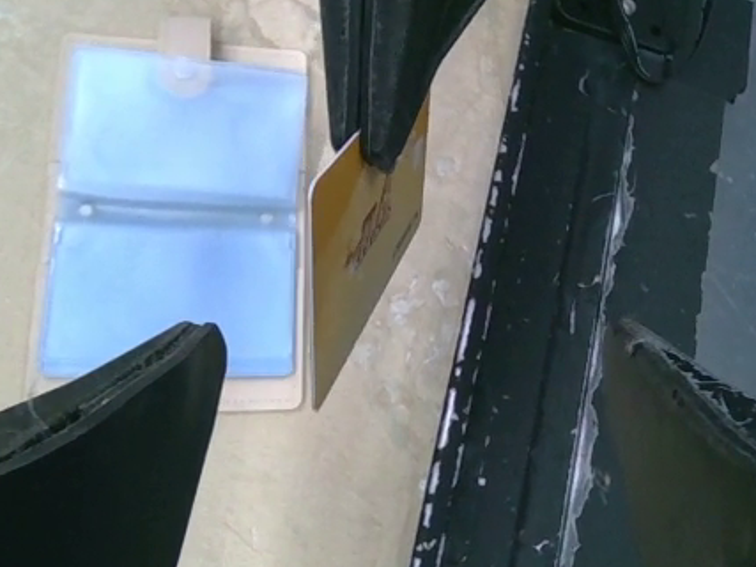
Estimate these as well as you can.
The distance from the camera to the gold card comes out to 16.3 centimetres.
